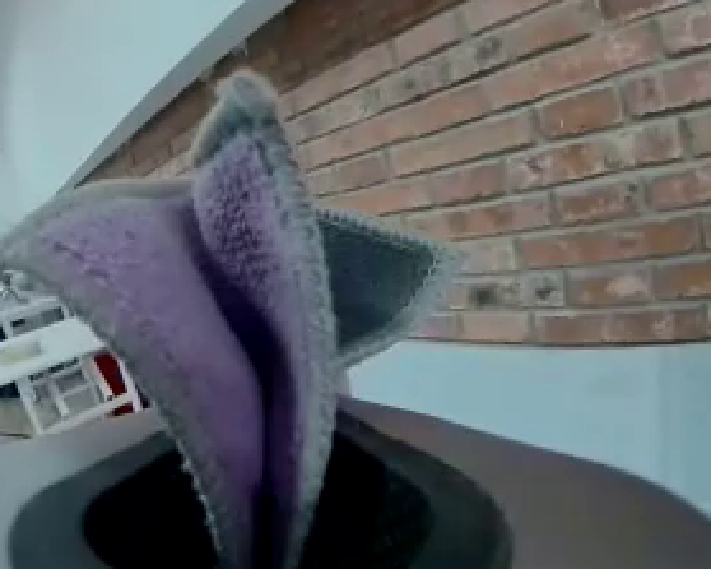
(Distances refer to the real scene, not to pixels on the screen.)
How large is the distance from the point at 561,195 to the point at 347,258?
51.1 cm

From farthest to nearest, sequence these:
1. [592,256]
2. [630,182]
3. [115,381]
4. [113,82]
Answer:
[115,381] > [113,82] > [592,256] > [630,182]

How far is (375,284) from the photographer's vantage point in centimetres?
10.0

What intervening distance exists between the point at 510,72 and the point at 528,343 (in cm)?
40.0

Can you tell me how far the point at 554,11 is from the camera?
1.355 ft

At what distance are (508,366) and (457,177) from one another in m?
0.291

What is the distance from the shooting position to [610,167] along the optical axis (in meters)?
0.456

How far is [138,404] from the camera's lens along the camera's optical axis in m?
1.273

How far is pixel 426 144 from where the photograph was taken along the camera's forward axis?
0.592 meters

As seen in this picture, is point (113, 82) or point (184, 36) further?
point (113, 82)

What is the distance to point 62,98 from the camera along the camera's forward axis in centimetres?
116.0

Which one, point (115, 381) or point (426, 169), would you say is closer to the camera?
point (426, 169)

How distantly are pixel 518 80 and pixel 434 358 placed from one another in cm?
44.6

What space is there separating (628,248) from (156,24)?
99.1 cm

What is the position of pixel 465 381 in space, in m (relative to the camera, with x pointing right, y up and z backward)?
(0.159, -0.142, -0.573)

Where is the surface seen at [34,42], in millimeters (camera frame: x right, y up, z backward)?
(-1616, 1185, -1268)

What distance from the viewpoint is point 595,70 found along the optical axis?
0.419 metres

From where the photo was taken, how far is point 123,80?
82.3cm

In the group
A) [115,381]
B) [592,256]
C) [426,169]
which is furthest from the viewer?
[115,381]

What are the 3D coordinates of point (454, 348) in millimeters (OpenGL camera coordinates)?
(169, -110, -674)

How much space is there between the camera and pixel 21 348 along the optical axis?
1.136 metres

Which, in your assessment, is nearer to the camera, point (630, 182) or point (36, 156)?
point (630, 182)

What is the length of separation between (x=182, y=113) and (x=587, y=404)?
3.589 feet
